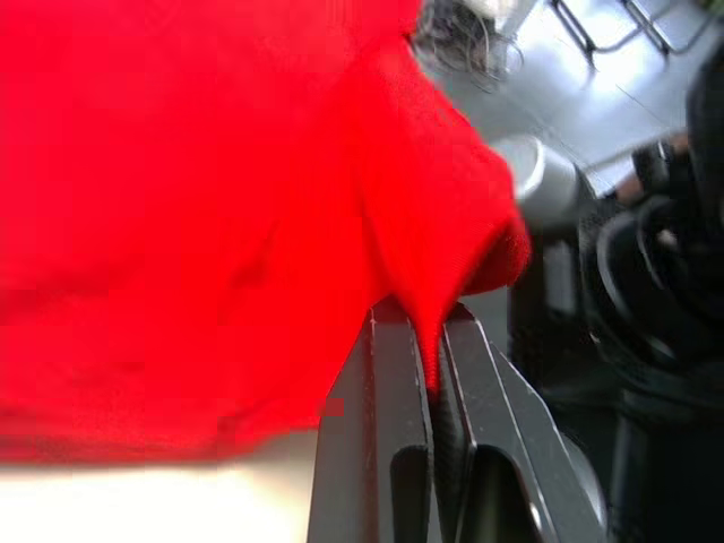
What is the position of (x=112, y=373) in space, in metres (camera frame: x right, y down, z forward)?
(-0.078, 0.032, 0.137)

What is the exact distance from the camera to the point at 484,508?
5.9 cm

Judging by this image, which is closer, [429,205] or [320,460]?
[320,460]

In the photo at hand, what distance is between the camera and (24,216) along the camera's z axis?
0.150m

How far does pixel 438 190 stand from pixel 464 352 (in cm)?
3.4

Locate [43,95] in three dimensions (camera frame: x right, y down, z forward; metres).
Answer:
(-0.120, -0.066, 0.165)

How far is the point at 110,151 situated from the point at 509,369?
0.168 meters

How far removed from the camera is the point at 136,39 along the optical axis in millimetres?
182

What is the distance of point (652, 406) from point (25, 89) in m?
0.297

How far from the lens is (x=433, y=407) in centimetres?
6.7

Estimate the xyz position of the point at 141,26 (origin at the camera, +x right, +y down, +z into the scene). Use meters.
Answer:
(-0.092, -0.102, 0.184)

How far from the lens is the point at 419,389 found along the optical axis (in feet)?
0.212

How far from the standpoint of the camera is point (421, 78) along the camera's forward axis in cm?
12.4

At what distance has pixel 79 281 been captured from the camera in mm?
148

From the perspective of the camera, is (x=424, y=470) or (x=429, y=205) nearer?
(x=424, y=470)

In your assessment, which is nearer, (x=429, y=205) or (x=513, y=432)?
(x=513, y=432)

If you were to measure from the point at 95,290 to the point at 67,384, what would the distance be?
32 millimetres

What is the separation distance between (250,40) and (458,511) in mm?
199

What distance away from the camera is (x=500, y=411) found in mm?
62

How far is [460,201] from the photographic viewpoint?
85mm
